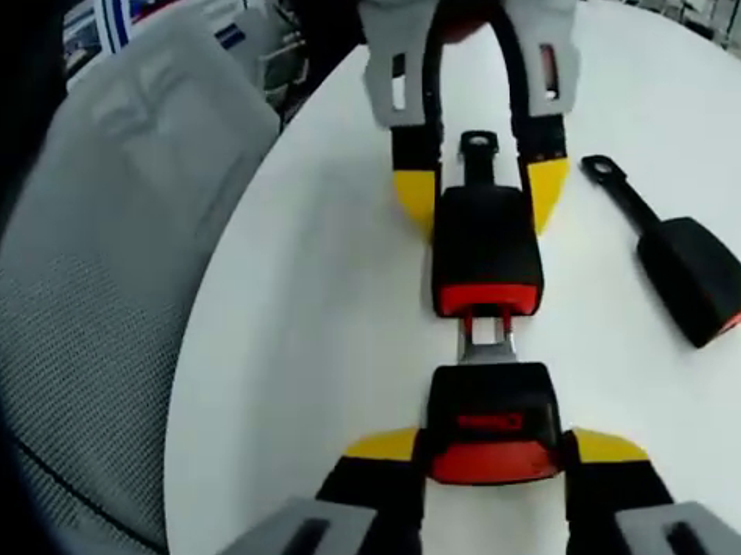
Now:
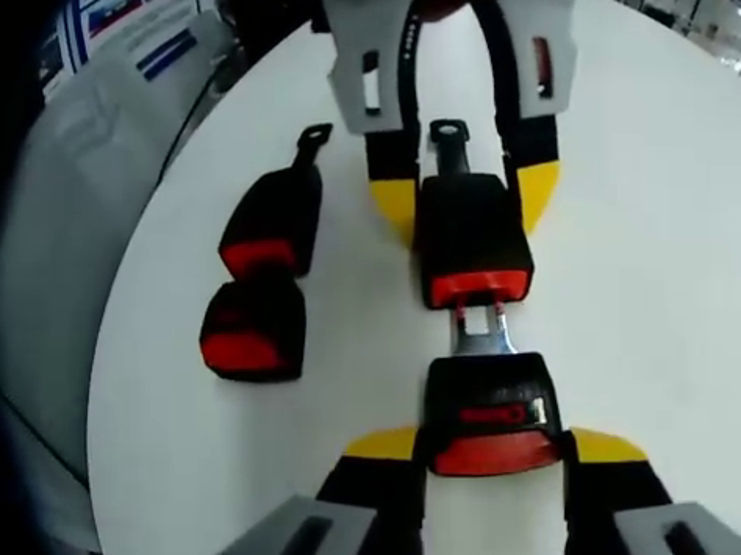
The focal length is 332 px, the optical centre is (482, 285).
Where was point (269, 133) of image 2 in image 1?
hidden
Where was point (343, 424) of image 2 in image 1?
hidden
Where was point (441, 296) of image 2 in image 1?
moved
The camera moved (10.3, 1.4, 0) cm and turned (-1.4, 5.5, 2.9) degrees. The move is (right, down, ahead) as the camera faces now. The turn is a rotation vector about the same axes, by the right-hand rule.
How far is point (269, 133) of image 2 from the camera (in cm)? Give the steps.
Same point in image 1: hidden, so can't triangulate
Estimated depth ≈ 23.2 cm
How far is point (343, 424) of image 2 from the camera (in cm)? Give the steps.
Same point in image 1: hidden, so can't triangulate
Estimated depth ≈ 12.6 cm
